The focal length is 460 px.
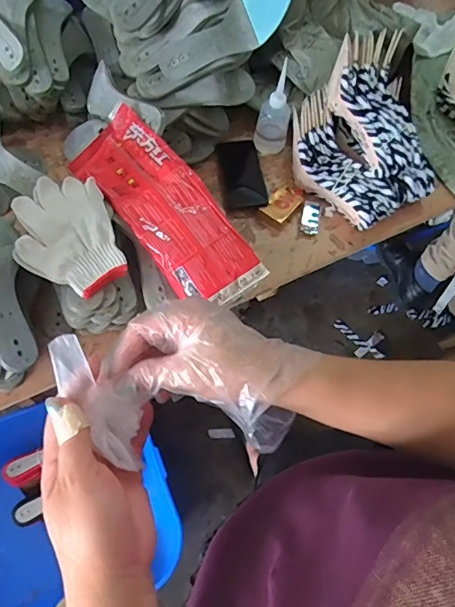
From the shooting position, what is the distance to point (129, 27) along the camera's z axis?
74.4cm

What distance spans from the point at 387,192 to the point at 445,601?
78.1cm

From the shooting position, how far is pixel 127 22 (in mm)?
739

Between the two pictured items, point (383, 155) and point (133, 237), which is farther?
point (383, 155)

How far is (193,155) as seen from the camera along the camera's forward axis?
880mm

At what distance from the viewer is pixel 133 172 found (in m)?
0.753

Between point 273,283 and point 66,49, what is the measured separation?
1.936 ft

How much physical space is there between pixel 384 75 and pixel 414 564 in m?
0.840

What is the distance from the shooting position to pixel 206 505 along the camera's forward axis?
1.210 metres

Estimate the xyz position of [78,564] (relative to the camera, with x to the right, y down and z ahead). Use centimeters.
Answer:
(-8.8, 15.4, 27.5)

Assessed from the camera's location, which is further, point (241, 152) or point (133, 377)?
point (241, 152)

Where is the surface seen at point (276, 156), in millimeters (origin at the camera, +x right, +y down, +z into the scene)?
(99, -298, 943)

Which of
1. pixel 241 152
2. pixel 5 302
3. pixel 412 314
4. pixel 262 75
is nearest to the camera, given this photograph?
pixel 5 302

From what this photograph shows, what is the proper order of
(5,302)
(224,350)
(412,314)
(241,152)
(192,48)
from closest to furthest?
(224,350), (5,302), (192,48), (241,152), (412,314)

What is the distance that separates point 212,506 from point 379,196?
2.867 ft

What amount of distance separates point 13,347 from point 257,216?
0.470 m

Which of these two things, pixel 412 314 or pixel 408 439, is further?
pixel 412 314

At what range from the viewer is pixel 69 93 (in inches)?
35.41

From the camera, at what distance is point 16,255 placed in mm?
654

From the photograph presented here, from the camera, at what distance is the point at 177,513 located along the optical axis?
3.748 feet

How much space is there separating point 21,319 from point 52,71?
1.530 ft

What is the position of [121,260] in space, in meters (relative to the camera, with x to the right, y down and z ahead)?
(-0.153, -0.062, 0.673)

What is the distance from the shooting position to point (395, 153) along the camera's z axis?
81.7cm
